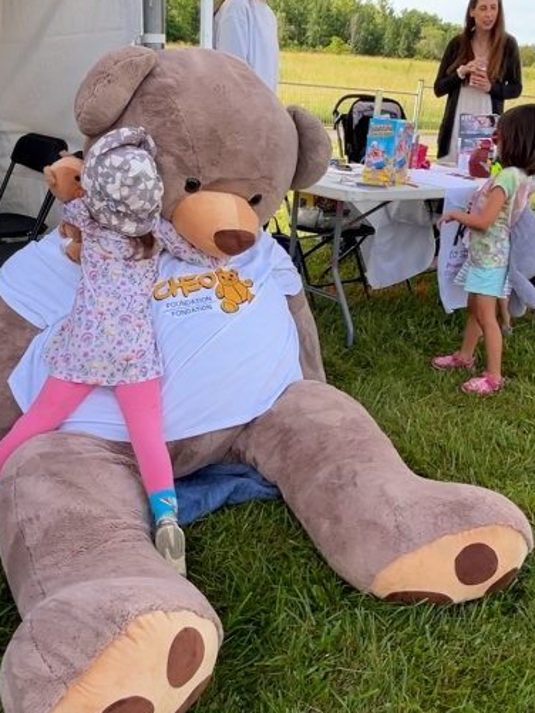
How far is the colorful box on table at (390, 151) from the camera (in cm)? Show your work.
Edges: (392, 118), (383, 185)
Actual size ≈ 35.1 cm
Size in the image = √((392 − 383)² + (185 − 118)²) = 68 px
Focal length ≈ 750 px
Distance from the camera = focal length × actual size / size in the image = 750 × 35.1 / 68 = 387.1 cm
